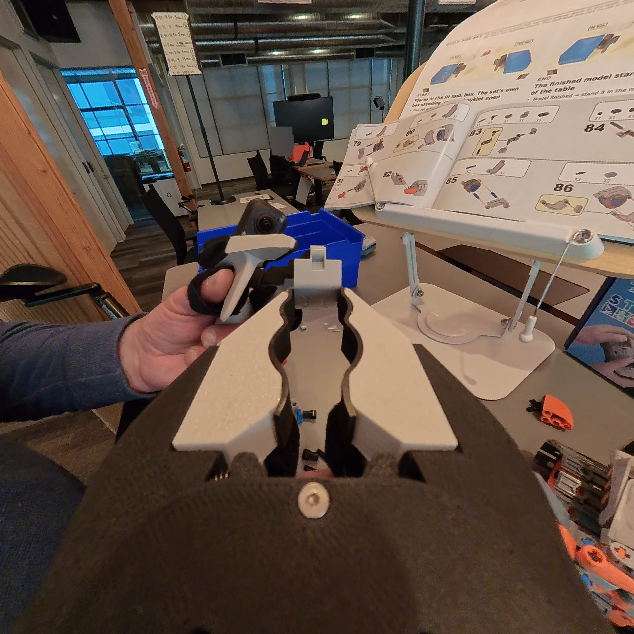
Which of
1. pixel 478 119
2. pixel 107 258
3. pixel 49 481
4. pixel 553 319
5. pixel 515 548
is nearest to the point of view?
pixel 515 548

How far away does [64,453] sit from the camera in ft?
4.62

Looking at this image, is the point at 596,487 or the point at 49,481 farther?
the point at 49,481

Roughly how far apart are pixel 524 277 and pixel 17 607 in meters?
0.70

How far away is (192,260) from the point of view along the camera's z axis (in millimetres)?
2081

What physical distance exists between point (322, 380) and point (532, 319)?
0.796 feet

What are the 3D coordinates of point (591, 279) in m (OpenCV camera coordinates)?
(0.483, -0.066, 0.468)

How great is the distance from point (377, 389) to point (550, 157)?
304mm

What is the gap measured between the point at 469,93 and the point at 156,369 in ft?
1.46

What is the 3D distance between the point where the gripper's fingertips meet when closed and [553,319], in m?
0.42

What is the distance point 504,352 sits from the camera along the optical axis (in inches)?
13.66

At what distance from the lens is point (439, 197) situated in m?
0.29

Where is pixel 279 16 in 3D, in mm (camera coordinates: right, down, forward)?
(-561, -4463, 3944)

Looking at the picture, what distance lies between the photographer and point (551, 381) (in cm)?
31.1

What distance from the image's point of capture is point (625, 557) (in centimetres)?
11.7

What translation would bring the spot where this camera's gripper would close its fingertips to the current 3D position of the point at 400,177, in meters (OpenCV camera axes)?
(0.098, -0.148, 0.160)

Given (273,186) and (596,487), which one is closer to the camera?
(596,487)

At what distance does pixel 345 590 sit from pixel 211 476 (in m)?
0.03

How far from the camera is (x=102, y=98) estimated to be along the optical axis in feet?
15.68

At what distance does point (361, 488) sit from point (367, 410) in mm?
22

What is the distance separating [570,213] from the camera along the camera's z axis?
0.22m

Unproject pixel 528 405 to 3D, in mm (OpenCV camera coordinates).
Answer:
(230, 96, 290)

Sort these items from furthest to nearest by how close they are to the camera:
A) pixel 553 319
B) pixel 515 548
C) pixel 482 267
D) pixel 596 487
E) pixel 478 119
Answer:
pixel 482 267 → pixel 553 319 → pixel 478 119 → pixel 596 487 → pixel 515 548

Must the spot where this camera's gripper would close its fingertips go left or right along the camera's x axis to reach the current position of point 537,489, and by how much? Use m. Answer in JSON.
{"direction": "right", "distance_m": 0.045}

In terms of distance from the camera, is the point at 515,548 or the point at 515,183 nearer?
the point at 515,548

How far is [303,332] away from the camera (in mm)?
423

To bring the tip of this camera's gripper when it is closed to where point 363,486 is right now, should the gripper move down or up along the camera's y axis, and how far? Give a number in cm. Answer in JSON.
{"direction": "down", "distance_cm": 4.8}
